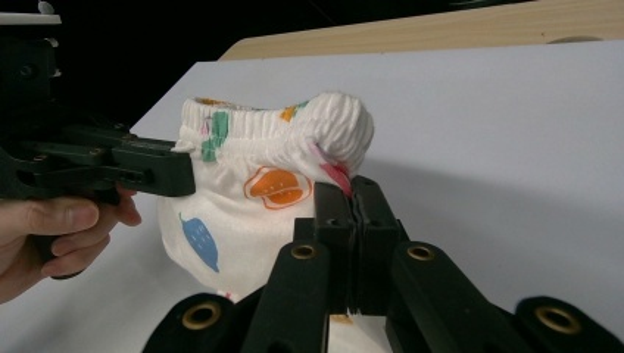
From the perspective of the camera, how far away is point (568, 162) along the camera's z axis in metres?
0.169

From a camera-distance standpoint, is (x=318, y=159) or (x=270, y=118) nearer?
(x=318, y=159)

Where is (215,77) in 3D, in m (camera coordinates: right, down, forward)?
(-0.151, -0.156, 0.502)

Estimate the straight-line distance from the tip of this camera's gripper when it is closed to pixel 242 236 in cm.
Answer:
4.2

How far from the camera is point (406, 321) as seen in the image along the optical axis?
0.220ft

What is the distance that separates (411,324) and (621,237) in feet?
0.443

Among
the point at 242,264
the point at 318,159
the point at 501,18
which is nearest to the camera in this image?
the point at 318,159

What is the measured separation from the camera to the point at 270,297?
0.183 ft

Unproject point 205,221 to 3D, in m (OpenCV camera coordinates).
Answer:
(-0.048, 0.020, 0.144)

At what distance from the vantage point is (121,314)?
10.09 inches

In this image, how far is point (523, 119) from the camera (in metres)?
0.198

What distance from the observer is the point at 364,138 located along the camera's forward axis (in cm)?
11.2

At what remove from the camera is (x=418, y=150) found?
222mm

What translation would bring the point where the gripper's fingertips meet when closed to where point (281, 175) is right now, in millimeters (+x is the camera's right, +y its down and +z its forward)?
(-20, -7, 12)

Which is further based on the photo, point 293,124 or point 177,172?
point 177,172

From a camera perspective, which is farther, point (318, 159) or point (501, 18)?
point (501, 18)

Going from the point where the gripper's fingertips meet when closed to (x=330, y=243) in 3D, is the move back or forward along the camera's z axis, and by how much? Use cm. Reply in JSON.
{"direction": "back", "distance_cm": 3.6}

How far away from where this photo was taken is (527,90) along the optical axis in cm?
21.1

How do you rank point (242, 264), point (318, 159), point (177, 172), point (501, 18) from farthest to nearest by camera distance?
point (501, 18) > point (177, 172) > point (242, 264) > point (318, 159)

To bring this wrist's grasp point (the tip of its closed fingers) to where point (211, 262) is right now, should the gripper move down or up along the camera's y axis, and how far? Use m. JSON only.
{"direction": "down", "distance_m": 0.032}

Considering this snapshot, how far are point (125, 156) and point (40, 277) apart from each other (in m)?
0.138

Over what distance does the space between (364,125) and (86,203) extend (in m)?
0.160

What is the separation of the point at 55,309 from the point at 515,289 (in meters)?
0.387

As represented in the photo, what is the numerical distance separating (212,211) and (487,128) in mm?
177

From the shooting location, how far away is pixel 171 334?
50mm

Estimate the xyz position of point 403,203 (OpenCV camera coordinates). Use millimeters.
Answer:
(58, 17, 201)

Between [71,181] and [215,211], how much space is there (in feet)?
0.257
